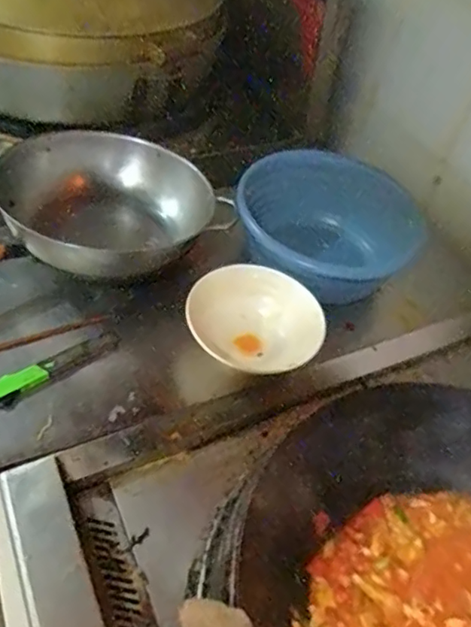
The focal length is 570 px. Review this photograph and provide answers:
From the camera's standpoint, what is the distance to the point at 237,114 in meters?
1.48

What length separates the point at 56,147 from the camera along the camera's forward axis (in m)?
1.01

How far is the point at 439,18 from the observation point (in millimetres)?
1217

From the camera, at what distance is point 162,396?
33.70 inches

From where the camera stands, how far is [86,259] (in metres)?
0.95

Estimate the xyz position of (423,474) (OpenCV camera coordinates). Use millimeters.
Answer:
(244, 209, 752)

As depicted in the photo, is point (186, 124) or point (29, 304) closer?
point (29, 304)

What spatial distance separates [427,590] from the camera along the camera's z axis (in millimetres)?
661

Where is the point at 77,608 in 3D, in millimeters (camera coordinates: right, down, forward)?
(-181, 338, 649)

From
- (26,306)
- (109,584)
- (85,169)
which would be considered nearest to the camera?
(109,584)

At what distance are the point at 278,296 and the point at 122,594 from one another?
0.47 metres

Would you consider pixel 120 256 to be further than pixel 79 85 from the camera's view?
No

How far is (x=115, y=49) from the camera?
1.23m

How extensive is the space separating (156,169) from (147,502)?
0.59 m

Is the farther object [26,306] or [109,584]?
[26,306]

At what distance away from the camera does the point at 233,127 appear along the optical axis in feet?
4.88

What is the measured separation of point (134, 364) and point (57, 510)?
0.24m

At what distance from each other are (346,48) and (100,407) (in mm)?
1084

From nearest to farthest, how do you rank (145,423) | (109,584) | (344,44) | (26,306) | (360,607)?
1. (360,607)
2. (109,584)
3. (145,423)
4. (26,306)
5. (344,44)

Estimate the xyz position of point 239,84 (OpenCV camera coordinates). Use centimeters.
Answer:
(1.0, -58.3, 143.7)

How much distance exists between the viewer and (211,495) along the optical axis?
803mm

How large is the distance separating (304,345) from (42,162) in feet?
1.89

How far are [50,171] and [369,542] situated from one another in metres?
0.81
